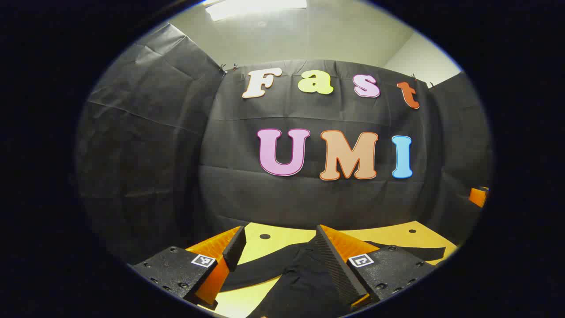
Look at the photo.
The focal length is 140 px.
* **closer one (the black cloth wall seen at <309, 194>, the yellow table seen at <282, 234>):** yellow table
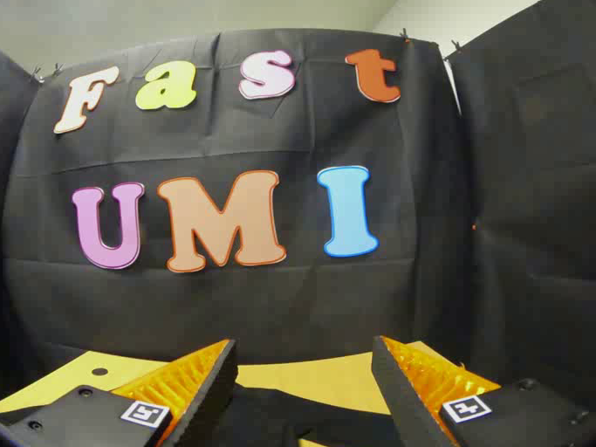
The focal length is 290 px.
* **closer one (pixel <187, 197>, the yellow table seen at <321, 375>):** yellow table seen at <321, 375>
